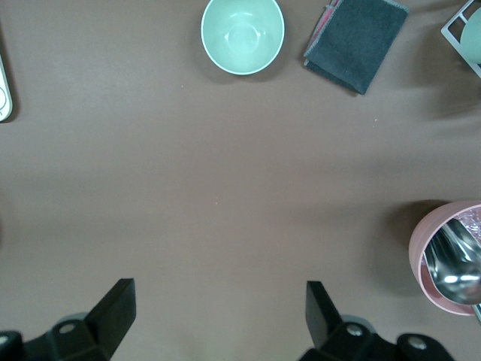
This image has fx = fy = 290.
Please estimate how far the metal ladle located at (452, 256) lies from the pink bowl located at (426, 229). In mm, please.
The metal ladle located at (452, 256) and the pink bowl located at (426, 229) sit about 80 millimetres from each other.

